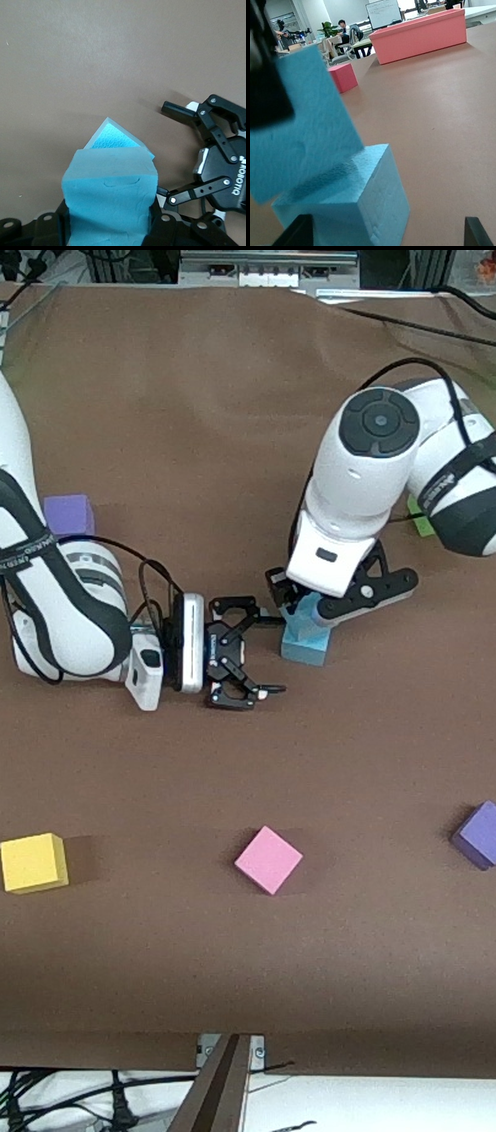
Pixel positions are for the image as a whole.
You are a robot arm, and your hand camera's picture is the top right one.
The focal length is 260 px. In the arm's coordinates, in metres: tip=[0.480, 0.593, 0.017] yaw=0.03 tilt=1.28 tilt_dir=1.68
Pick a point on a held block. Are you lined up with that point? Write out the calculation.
Held block: pixel (279, 122)
Going straight down, the gripper lands at: (390, 221)
Error right in the image ≈ -0.031 m
Error up in the image ≈ -0.009 m (measured parallel to the ground, though from here the point appears above the landing spot)
Image right, in the arm's axes = (cos(yaw), sin(yaw)) = (cos(0.03), sin(0.03)) = (1.000, 0.030)
Image up, in the arm's axes = (-sin(yaw), cos(yaw)) = (-0.030, 1.000)
Move = error right · image right + error up · image up = -0.031 · (1.000, 0.030) + (-0.009) · (-0.030, 1.000) = (-0.031, -0.010) m
New position = tip + move = (0.480, 0.593) + (-0.031, -0.010) = (0.449, 0.583) m
Distance to move = √((-0.031)² + (-0.010)²) = 0.033 m
Lined up (within 0.02 m)? 0.033 ≥ 0.02, so no
